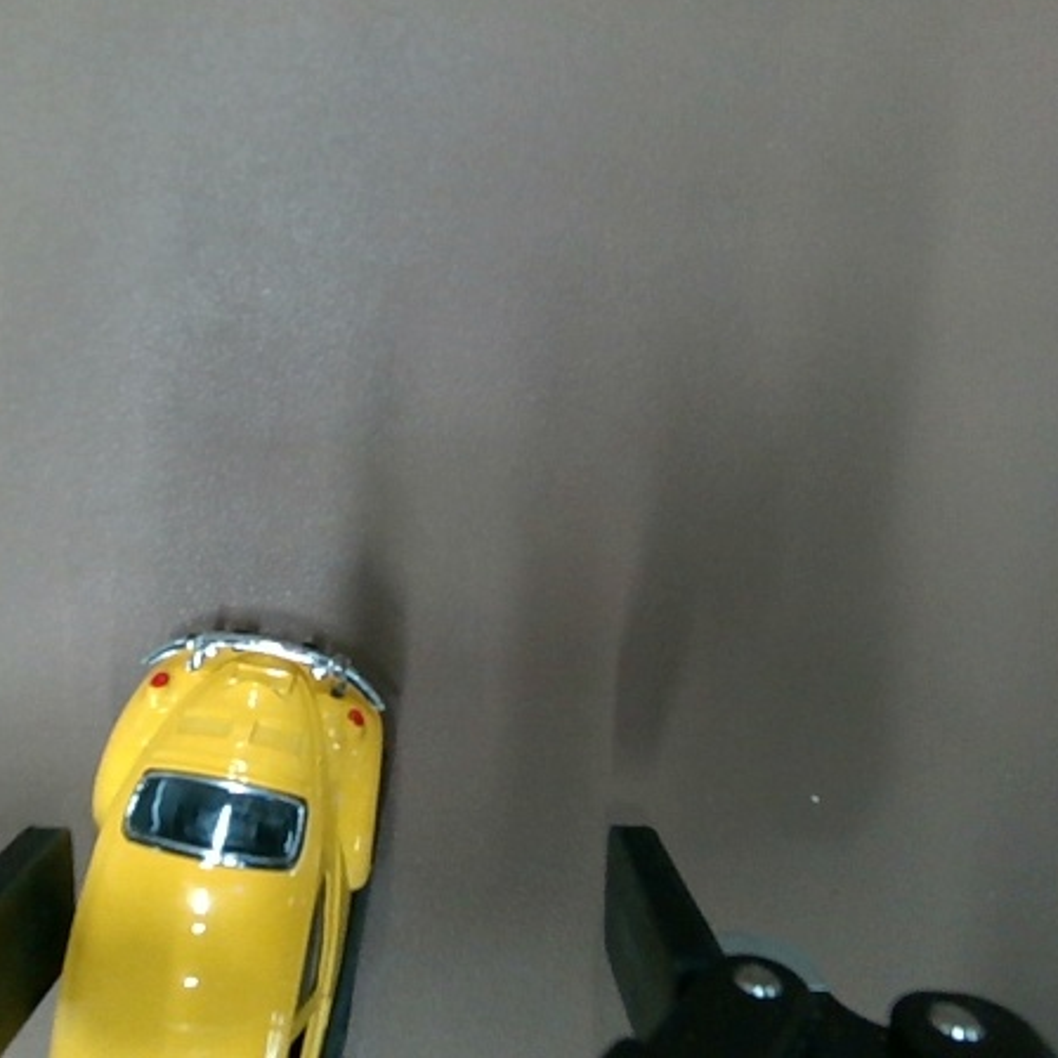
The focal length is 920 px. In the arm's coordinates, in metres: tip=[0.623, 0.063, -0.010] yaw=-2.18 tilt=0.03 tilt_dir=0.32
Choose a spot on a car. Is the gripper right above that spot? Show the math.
Car: pixel (234, 808)
Going straight down, the gripper lands at: (344, 847)
Error right in the picture ≈ -0.011 m
Error up in the picture ≈ 0.023 m
Picture right, in the arm's axes = (cos(yaw), sin(yaw)) = (cos(-2.18), sin(-2.18)) = (-0.572, -0.820)
Picture up, in the arm's axes = (-sin(yaw), cos(yaw)) = (0.820, -0.572)
Move = error right × picture right + error up × picture up = -0.011 × (-0.572, -0.820) + 0.023 × (0.820, -0.572) = (0.025, -0.004) m
New position = tip + move = (0.623, 0.063) + (0.025, -0.004) = (0.648, 0.059) m
Distance to move = √(0.025² + (-0.004)²) = 0.025 m
Lined up (within 0.02 m)? 0.025 ≥ 0.02, so no
